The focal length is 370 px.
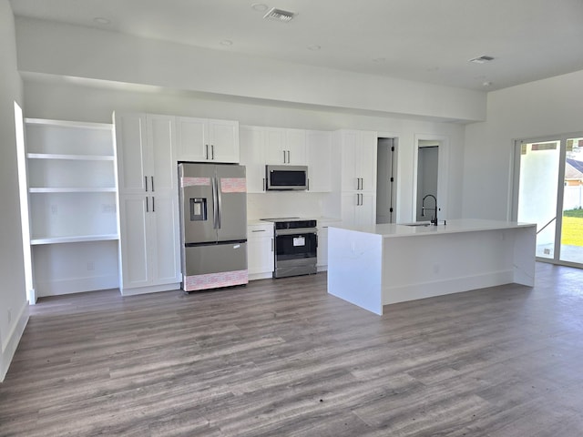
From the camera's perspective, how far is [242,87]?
5207 mm

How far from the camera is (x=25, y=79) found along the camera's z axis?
4.43 metres

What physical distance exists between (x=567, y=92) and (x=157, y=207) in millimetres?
6790

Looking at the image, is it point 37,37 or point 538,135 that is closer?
point 37,37

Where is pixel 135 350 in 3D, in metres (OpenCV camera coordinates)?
(-1.32, 1.12, 3.16)

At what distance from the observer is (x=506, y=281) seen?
526cm

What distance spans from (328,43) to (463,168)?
4.77 m

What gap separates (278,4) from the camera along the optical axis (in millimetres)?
3742

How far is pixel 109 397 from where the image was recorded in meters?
2.45

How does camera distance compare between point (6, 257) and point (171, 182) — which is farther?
point (171, 182)

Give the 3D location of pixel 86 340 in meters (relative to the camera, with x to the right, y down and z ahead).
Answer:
(-1.85, 1.11, 3.38)

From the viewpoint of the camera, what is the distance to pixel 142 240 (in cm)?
481

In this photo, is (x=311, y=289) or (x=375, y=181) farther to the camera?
(x=375, y=181)

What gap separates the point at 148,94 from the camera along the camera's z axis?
16.9ft

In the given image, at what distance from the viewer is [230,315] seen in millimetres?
4051

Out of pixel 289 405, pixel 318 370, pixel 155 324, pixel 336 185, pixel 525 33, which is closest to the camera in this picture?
pixel 289 405

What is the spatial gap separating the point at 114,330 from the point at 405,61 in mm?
5176

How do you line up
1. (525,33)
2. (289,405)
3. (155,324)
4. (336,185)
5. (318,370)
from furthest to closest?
(336,185) → (525,33) → (155,324) → (318,370) → (289,405)

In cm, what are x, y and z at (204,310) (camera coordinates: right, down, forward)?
(-98, 104, 422)

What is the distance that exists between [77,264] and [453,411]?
4712 millimetres

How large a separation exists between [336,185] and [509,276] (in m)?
2.88

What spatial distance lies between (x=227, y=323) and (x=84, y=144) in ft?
10.1

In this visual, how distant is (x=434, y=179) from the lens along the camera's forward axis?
29.3 feet
